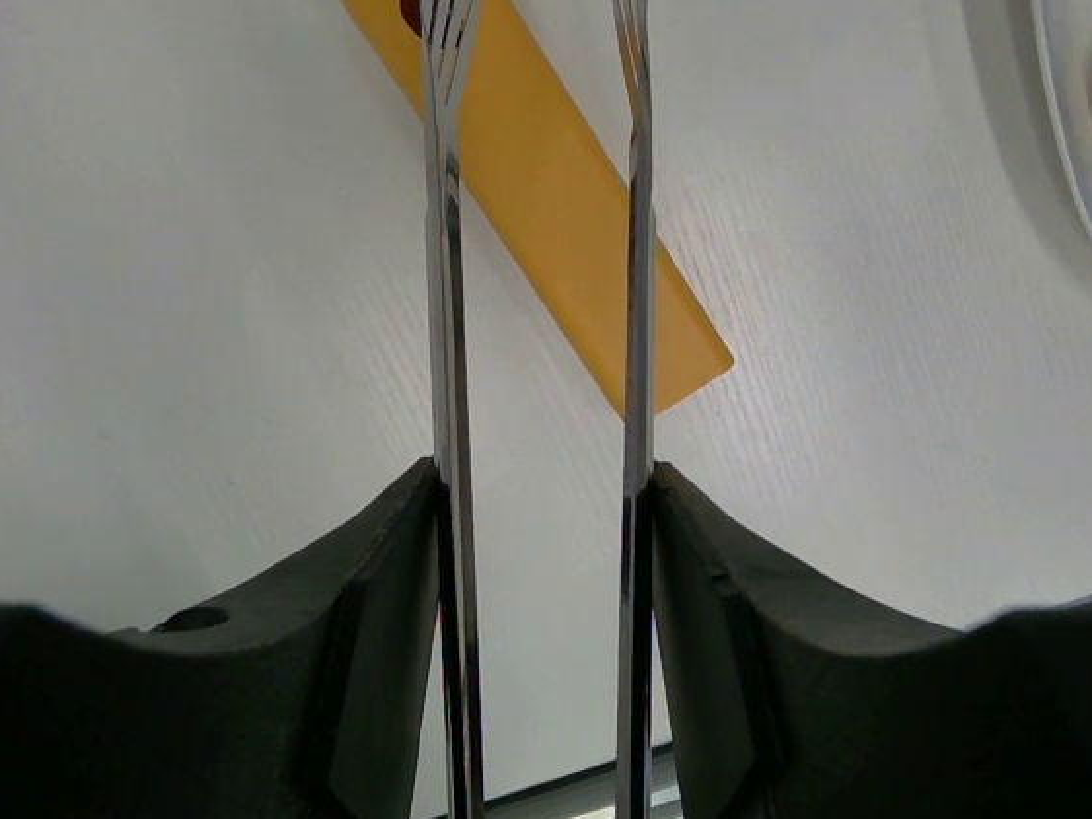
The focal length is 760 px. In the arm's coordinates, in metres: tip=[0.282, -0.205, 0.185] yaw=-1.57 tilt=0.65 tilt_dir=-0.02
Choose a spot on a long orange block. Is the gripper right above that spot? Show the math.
Long orange block: at (557, 238)
Where the gripper would land: (545, 337)
Gap right in the picture ≈ 0.004 m
Gap up in the picture ≈ 0.042 m
Picture right, in the arm's axes = (cos(yaw), sin(yaw)) = (cos(-1.57), sin(-1.57)) = (0.001, -1.000)
Picture up, in the arm's axes = (-sin(yaw), cos(yaw)) = (1.000, 0.001)
Move = gap right × picture right + gap up × picture up = 0.004 × (0.001, -1.000) + 0.042 × (1.000, 0.001) = (0.042, -0.004) m
New position = tip + move = (0.282, -0.205) + (0.042, -0.004) = (0.324, -0.209) m
Length of the move = √(0.042² + (-0.004)²) = 0.042 m
Lined up (within 0.02 m)? 0.042 ≥ 0.02, so no
